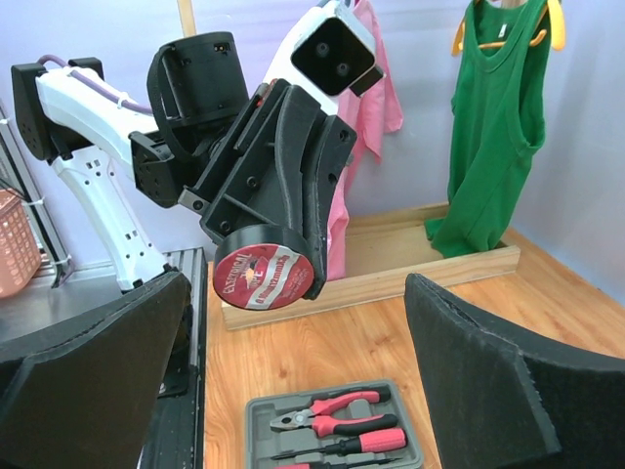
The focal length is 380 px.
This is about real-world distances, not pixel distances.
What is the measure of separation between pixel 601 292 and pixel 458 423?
0.764 metres

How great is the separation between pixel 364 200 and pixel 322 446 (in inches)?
23.00

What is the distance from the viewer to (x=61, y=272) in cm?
81.2

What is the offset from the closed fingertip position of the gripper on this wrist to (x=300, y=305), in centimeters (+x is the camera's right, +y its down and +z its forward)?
(-1.0, 10.8, 51.5)

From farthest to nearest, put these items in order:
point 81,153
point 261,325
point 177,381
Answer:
point 261,325, point 177,381, point 81,153

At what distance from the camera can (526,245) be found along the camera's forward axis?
829mm

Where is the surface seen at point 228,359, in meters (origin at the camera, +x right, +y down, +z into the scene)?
(-0.129, 0.200, 0.598)

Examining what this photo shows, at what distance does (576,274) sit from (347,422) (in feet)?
1.843

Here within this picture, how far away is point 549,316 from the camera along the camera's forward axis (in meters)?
0.636

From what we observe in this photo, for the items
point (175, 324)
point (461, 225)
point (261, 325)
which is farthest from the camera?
point (461, 225)

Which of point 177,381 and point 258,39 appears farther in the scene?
point 258,39

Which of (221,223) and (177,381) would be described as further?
(177,381)

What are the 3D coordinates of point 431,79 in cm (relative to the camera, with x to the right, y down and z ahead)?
(26.0, -32.6, 80.8)

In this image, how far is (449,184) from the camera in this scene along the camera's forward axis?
0.837m

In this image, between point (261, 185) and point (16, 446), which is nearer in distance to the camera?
point (16, 446)

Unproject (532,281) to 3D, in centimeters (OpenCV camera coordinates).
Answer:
(42.4, 9.4, 71.6)

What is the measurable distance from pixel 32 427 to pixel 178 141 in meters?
0.252

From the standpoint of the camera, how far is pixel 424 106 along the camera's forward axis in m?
0.833

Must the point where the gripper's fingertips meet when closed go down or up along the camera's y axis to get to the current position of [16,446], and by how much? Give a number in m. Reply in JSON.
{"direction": "down", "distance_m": 0.018}

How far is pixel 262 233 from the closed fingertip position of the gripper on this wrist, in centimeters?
2.3

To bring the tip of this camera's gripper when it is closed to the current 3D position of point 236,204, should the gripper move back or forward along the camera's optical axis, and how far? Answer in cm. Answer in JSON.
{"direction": "forward", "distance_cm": 6.3}

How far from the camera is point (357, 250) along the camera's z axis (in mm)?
830

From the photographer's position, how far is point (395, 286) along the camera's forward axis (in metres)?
0.692

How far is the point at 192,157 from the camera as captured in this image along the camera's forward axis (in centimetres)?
29.7

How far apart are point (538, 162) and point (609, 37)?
25.1 centimetres

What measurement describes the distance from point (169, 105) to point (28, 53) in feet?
1.927

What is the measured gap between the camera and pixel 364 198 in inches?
36.02
